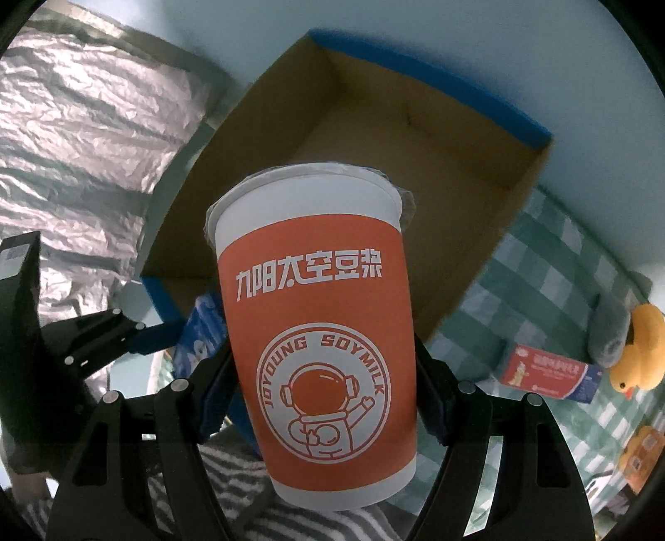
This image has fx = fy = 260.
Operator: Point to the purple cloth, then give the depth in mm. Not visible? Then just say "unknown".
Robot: unknown
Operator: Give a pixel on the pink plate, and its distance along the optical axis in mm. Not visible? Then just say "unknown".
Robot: unknown
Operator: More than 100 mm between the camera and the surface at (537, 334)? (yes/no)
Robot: yes
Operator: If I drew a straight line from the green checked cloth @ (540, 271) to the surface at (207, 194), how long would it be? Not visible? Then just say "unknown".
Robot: 290 mm
